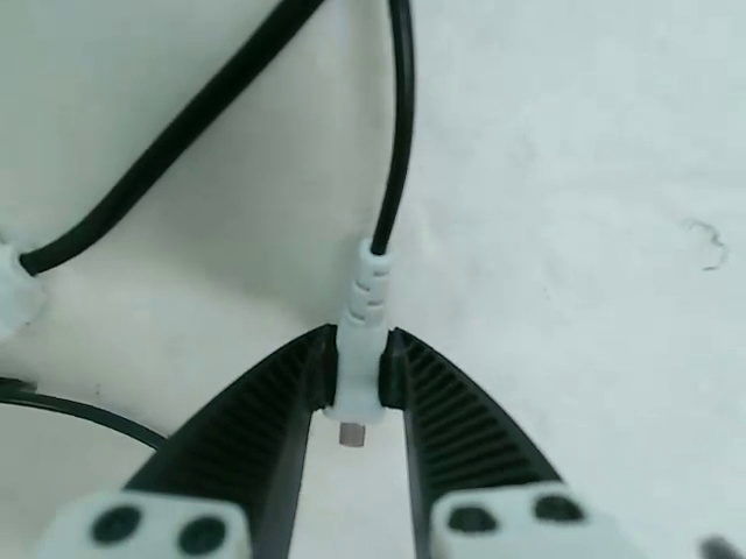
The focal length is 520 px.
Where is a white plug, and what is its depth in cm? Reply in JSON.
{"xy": [361, 331], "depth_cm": 12.4}
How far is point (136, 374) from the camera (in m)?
0.153
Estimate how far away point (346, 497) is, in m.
0.189
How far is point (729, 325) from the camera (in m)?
0.129
